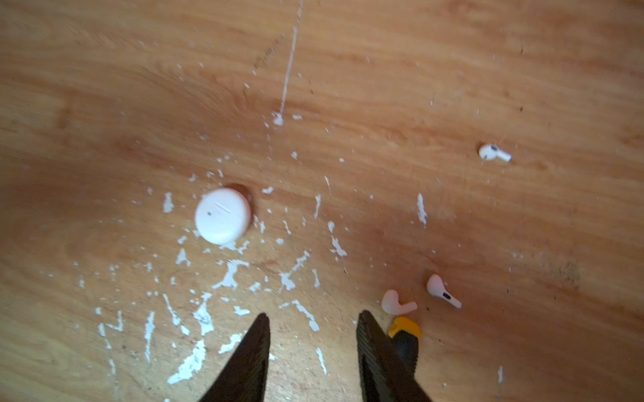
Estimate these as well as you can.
**In a top-to-bottom list of what's in the photo, would the small white earbud @ (490,152) be placed after the round white puck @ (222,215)?**
no

**Which side of the frame, left or right, is free of the round white puck?**
right

**To stop the round white puck from being pushed sideways into the small white earbud @ (490,152), which side of the round white puck should a stopper go on, left or right, as the camera sees it?**
right

**Sweeping your gaze up the frame from its lower edge, which would you notice first, the round white puck or the small white earbud @ (490,152)?**
the round white puck

**Would cropping away the right half of this picture keep the small white earbud @ (490,152) in view?**
no

